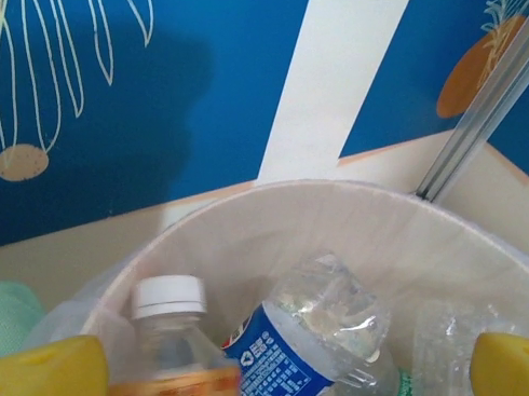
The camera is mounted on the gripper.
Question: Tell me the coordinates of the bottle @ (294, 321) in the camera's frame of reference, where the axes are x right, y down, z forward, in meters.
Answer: (0.007, 0.062, 0.215)

